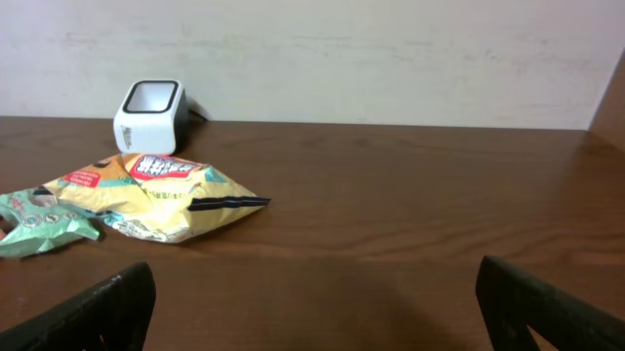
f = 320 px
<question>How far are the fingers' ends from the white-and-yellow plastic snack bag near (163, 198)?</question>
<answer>around 11 in</answer>
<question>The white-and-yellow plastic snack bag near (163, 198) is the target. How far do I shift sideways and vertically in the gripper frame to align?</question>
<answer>left: 6 in; down: 3 in</answer>
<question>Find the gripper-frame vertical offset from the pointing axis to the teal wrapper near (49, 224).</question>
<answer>down: 4 in</answer>
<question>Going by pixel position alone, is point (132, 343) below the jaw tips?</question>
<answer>yes</answer>
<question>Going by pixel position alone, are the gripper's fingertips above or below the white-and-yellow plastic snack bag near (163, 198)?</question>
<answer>below</answer>
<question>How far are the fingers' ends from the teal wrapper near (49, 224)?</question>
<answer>around 13 in</answer>
